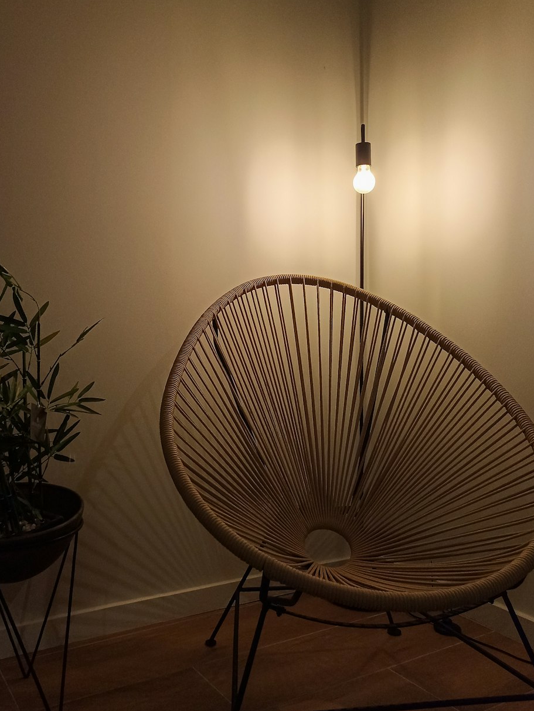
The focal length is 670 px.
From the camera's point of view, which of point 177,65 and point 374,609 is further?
point 177,65

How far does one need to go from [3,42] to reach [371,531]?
4.61ft

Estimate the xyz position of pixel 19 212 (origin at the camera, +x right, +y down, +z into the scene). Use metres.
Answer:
(-0.59, -0.34, 1.61)

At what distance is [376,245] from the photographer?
213 centimetres

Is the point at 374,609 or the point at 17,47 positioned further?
the point at 17,47

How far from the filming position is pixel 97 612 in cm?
170

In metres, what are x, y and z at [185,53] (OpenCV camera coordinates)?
(-0.22, -0.81, 1.80)

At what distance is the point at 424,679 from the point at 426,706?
353mm

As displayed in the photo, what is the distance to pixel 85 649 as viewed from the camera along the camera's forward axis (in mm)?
1635

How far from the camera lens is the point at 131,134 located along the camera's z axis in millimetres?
1735

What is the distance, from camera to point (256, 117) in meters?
1.93

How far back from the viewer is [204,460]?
1.33 meters

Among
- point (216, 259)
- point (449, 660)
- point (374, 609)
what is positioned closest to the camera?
point (374, 609)

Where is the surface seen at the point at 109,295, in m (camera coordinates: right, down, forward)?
(-0.40, -0.15, 1.72)

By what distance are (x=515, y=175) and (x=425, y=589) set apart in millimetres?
1053

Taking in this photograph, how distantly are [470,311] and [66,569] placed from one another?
1.24m

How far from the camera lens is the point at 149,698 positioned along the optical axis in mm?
1404

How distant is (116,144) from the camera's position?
172cm

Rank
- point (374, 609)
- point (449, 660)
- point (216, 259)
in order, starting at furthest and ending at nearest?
point (216, 259) → point (449, 660) → point (374, 609)

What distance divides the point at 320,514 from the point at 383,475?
17 centimetres

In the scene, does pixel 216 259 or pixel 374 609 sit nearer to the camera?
pixel 374 609

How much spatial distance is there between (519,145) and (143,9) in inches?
39.7

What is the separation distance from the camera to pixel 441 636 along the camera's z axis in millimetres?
1688
